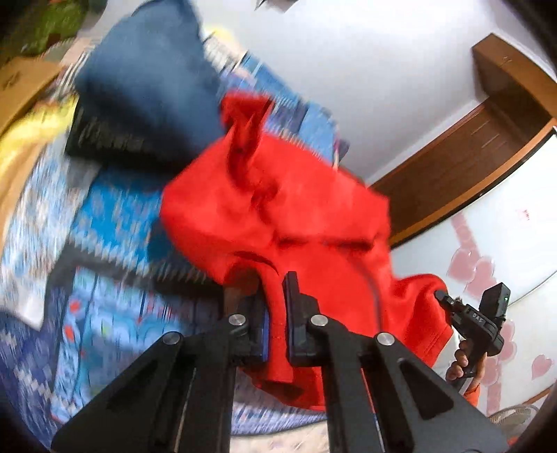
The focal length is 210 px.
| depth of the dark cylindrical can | not in view |
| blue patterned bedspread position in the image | [104, 216] |
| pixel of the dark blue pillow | [146, 87] |
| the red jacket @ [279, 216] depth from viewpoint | 0.306m |
